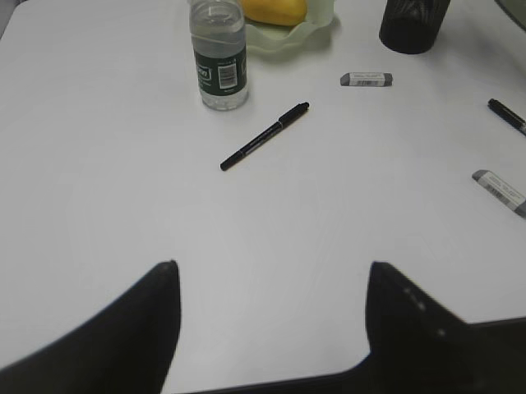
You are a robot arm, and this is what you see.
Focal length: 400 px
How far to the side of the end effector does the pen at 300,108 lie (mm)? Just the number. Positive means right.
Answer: 39
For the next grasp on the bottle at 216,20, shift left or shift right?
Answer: left
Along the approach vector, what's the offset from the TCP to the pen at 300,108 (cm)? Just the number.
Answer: 38.9
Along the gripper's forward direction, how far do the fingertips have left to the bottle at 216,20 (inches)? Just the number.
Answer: 13.7
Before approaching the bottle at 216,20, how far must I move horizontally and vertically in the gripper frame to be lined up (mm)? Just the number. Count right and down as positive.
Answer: [-53, -82]
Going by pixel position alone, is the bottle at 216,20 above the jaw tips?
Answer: yes
